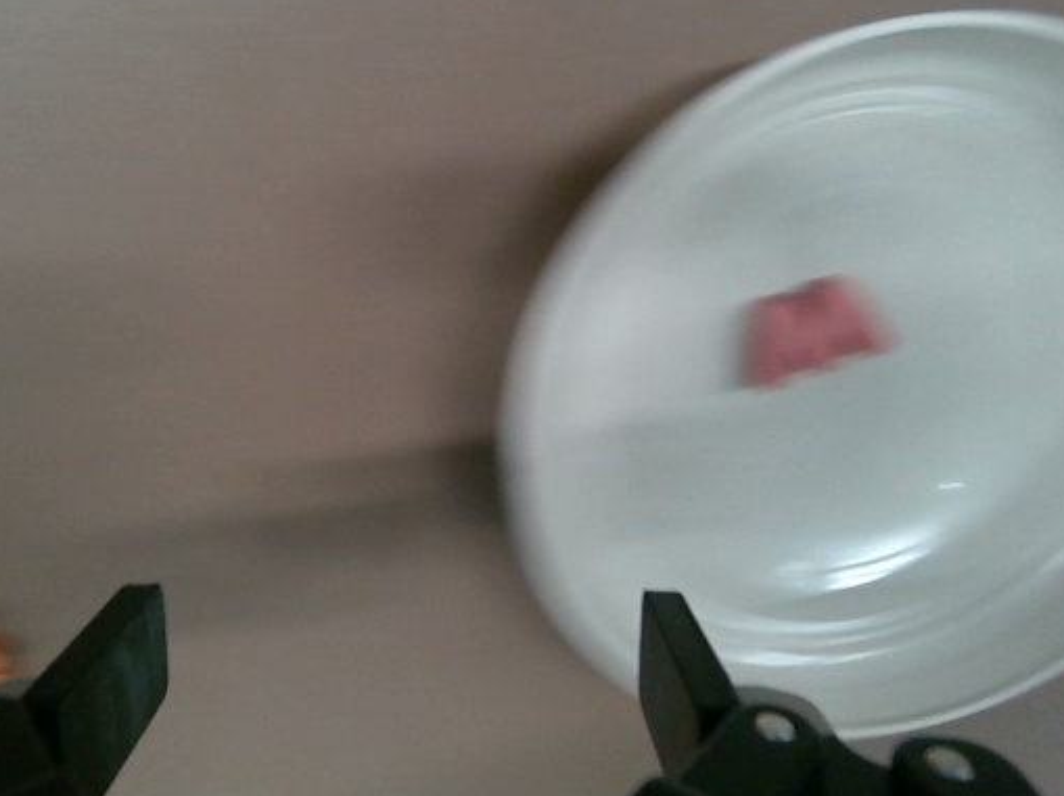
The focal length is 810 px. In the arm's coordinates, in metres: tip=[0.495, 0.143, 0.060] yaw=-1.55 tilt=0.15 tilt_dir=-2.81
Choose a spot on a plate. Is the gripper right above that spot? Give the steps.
Plate: pixel (887, 531)
Going straight down, the gripper lands at: (411, 466)
Gap right in the picture ≈ 0.142 m
Gap up in the picture ≈ -0.025 m
Picture right, in the arm's axes = (cos(yaw), sin(yaw)) = (cos(-1.55), sin(-1.55)) = (0.021, -1.000)
Picture up, in the arm's axes = (-sin(yaw), cos(yaw)) = (1.000, 0.021)
Move = gap right × picture right + gap up × picture up = 0.142 × (0.021, -1.000) + (-0.025) × (1.000, 0.021) = (-0.022, -0.143) m
New position = tip + move = (0.495, 0.143) + (-0.022, -0.143) = (0.473, 0.000) m
Length of the move = √((-0.022)² + (-0.143)²) = 0.145 m
Lined up (within 0.02 m)? 0.145 ≥ 0.02, so no
